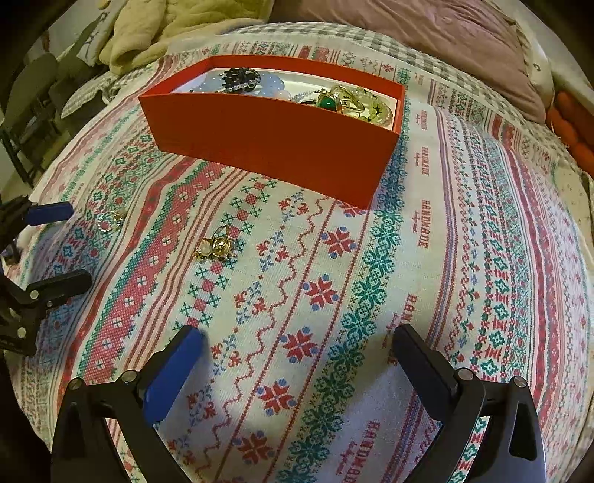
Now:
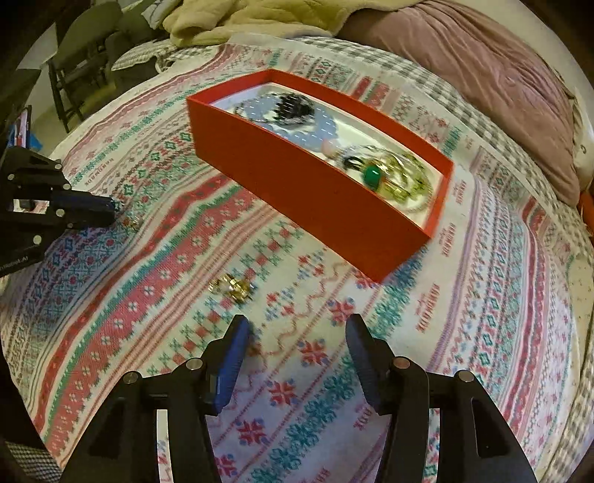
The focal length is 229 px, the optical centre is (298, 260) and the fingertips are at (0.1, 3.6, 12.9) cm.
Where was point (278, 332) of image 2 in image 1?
[278, 280]
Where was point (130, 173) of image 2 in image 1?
[98, 183]
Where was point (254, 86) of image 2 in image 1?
[199, 74]
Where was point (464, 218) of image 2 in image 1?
[434, 140]
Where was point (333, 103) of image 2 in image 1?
[277, 68]
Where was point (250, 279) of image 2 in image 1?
[235, 236]
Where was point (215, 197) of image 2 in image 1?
[185, 176]
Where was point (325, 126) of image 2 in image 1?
[273, 84]
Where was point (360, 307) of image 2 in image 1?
[355, 233]
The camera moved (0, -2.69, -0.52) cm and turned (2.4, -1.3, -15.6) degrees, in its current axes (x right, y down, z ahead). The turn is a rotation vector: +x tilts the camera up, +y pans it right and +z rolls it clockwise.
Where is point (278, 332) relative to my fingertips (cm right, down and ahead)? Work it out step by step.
Match in image 1: (278, 280)
Lens distortion: small
With the camera's turn undone = (278, 280) rotated by (-2.4, 1.3, 15.6) degrees = (277, 284)
Disparity in y = 284 − 332 = -48 px
Pixels from centre = 284 − 260 = 24 px
Depth = (focal length × move down − pixels from centre × move ahead) / disparity = (229 × (-2.69) − 24 × (-0.52)) / (-48) = (-616.01 − (-12.48)) / (-48) = -603.53 / (-48) = 12.6 cm
Right of the camera = (x − centre x) × depth / focal length = (278 − 298) × 12.6 / 229 = -1.1 cm
Down from the camera = (y − centre y) × depth / focal length = (332 − 260) × 12.6 / 229 = 4.0 cm
From the fingertips = (right, down, depth) − fingertips = (-1.1, 4.0, 12.6) − (0.1, 3.6, 12.9) = (-1.2, 0.4, -0.3) cm
Would closing now pinch that exact spot? yes
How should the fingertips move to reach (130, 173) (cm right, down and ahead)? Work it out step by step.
Match in image 1: (98, 183)
Lens distortion: too large to triangulate
Depth by eye ≈ 14.8 cm
Right of the camera ≈ -14.5 cm
Down from the camera ≈ -7.6 cm
From the fingertips = (right, down, depth) − fingertips = (-14.5, -7.6, 14.8) − (0.1, 3.6, 12.9) = (-14.6, -11.2, 1.9) cm
Would closing now pinch that exact spot? no
